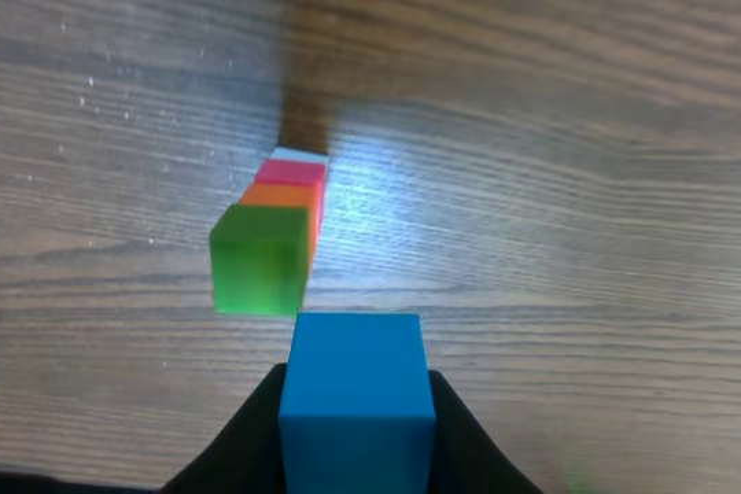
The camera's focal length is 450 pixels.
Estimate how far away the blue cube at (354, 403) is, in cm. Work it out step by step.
Real span: about 2.5 cm
Endpoints: (281, 403), (432, 403)
Apparent span = 432 - 281 = 151 px
Distance = focal length * real span / apparent span = 450 * 2.5 / 151 = 7.5 cm
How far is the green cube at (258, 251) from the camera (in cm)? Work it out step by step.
Real span: about 3.5 cm
Endpoints: (257, 313), (260, 206)
Apparent span = sqrt((260 - 257)^2 + (313 - 206)^2) = 107 px
Distance = focal length * real span / apparent span = 450 * 3.5 / 107 = 14.7 cm
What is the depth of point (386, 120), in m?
0.214
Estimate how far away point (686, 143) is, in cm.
21.8
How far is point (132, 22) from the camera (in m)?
0.197
